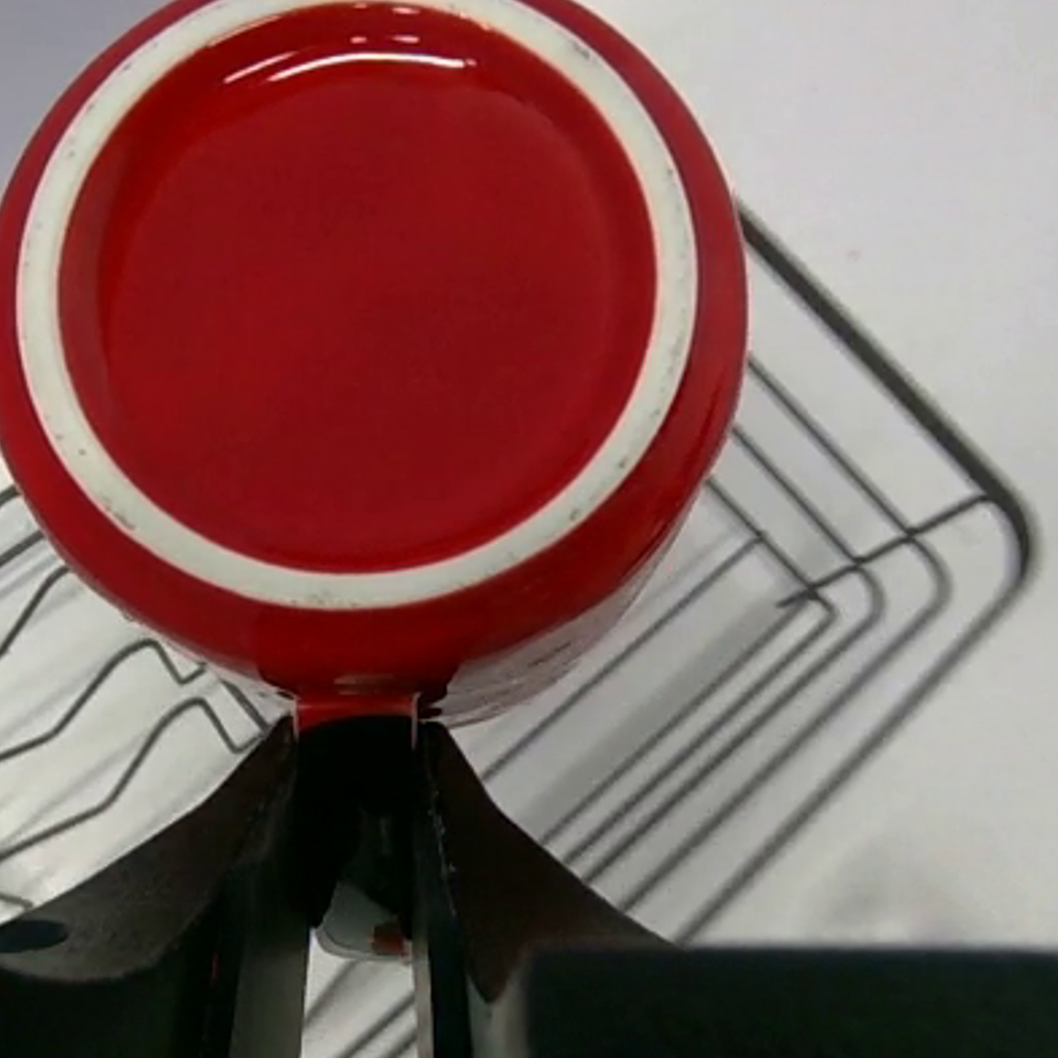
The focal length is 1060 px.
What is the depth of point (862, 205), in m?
0.480
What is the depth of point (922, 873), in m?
0.395
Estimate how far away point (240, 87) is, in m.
0.118
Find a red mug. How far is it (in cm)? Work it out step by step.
Location: (364, 297)
Opposite edges: (45, 121), (682, 510)
Span in the image = √((682 - 45)² + (510 - 121)²) = 746 px
Actual span ≈ 8.1 cm
Distance from the camera = focal length × actual span / span in the image = 1060 × 8.1 / 746 = 11.5 cm
